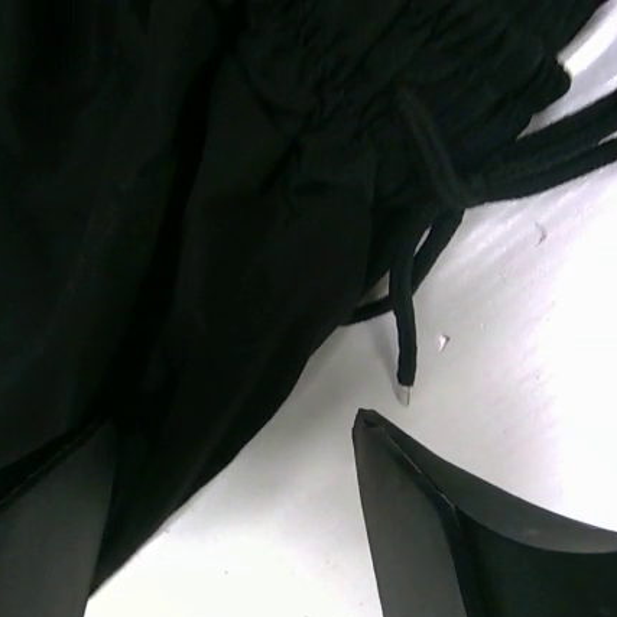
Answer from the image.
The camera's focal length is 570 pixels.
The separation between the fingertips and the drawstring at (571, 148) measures 101 mm.
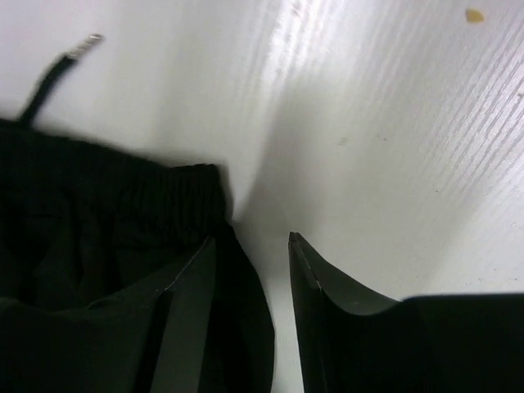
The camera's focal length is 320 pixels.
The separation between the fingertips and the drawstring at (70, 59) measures 120 mm.
